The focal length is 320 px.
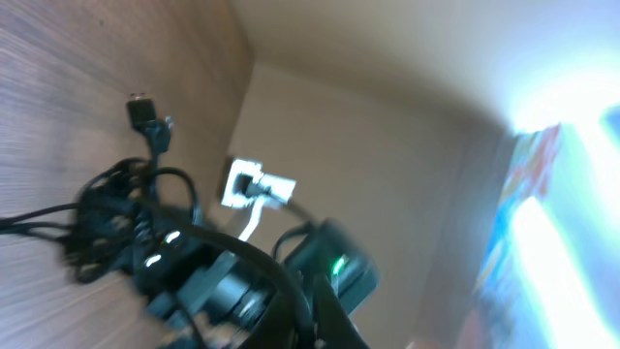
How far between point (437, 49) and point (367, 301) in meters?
0.672

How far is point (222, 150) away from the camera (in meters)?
0.830

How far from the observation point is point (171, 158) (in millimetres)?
545

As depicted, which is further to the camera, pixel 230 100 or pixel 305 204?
pixel 305 204

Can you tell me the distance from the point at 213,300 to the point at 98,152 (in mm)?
235

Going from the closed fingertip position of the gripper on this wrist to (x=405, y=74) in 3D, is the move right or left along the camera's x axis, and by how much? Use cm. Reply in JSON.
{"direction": "right", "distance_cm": 20.7}

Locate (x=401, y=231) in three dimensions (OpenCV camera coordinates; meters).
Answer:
(0.258, 0.159, 0.892)

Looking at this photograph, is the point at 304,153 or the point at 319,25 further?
the point at 304,153

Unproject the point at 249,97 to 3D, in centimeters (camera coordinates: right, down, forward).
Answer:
(-17.1, -21.7, 87.7)

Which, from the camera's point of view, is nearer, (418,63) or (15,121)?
(15,121)

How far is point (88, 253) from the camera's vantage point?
0.221m

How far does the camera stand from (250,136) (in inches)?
34.55

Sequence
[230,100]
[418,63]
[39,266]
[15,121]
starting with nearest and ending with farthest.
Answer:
[15,121], [39,266], [418,63], [230,100]

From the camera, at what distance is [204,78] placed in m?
0.581

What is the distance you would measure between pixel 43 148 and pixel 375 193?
2.446ft

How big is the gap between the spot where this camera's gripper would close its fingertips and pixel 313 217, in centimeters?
79.2

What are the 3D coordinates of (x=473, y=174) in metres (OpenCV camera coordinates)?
(0.465, -0.001, 0.895)

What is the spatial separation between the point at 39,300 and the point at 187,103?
1.113ft

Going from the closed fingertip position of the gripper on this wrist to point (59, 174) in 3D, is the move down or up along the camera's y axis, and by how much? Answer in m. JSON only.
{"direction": "up", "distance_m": 0.035}

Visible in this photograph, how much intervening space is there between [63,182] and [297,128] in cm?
61.9

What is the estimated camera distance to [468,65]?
58.1 cm

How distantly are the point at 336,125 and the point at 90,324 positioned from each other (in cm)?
68.3

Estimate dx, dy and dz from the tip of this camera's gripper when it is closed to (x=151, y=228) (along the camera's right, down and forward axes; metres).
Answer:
(-0.115, 0.005, 0.133)

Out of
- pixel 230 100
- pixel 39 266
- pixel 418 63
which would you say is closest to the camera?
pixel 39 266

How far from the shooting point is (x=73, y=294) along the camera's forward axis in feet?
1.261

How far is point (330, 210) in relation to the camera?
885mm

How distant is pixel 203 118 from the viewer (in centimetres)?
63.4
